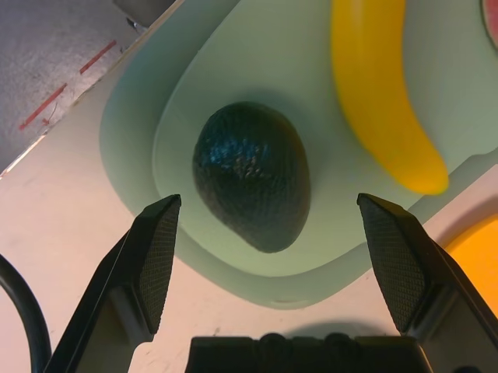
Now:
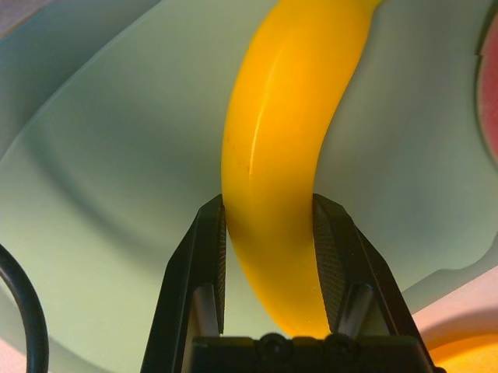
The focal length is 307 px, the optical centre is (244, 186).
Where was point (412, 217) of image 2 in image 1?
[445, 118]
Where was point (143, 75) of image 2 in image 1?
[243, 37]
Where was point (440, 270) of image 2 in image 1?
[472, 159]
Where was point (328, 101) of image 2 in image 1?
[382, 29]
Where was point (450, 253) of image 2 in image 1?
[478, 144]
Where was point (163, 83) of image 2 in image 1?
[258, 40]
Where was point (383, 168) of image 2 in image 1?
[419, 81]
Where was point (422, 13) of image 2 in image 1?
out of view
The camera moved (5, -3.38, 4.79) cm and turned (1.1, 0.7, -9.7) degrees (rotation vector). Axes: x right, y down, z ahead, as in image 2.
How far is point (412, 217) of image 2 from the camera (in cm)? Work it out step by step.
Same point in image 1: (445, 118)
Lens distortion: small
Without the rotation = (445, 118) rotated by (-1.1, -0.7, 9.7) degrees = (447, 159)
Shift in y = 159 − 217 = -58 px
Pixels from centre = 159 − 186 = -27 px
Depth = (focal length × move down − pixels from centre × move ahead) ÷ shift = (307 × (-3.38) − (-27) × 4.79) ÷ (-58) = (-1037.66 − (-129.33)) ÷ (-58) = -908.33 ÷ (-58) = 15.7 cm
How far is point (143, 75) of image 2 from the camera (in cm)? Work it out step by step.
Same point in image 1: (243, 37)
Lens distortion: small
Without the rotation = (243, 37) rotated by (-1.1, -0.7, 9.7) degrees = (264, 46)
Shift in x = 264 − 143 = 121 px
Pixels from centre = 264 − 244 = 20 px
Depth = (focal length × move right − pixels from centre × move ahead) ÷ shift = (307 × 5 − 20 × 4.79) ÷ 121 = (1535 − 95.8) ÷ 121 = 1439.2 ÷ 121 = 11.9 cm
